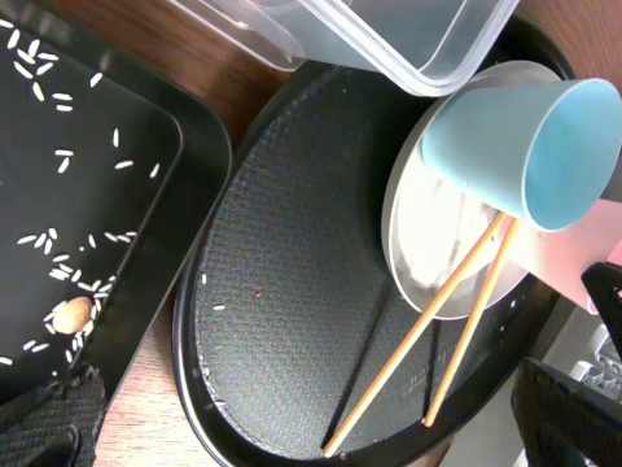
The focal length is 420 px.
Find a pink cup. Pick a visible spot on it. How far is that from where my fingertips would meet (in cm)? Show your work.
Where the fingertips would meet: pixel (307, 384), depth: about 9.5 cm
Pink cup: pixel (614, 234), depth: about 25.4 cm
Forward = object depth - fingertip depth = 25.4 - 9.5 = 15.9 cm
Right of the fingertips: about 18.6 cm
Down from the fingertips: about -3.4 cm
Straight-line distance = sqrt(forward^2 + right^2 + down^2) = sqrt(15.9^2 + 18.6^2 + (-3.4)^2) = 24.7 cm
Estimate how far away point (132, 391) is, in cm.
23.4
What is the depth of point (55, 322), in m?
0.197
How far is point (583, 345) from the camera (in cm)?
39.0
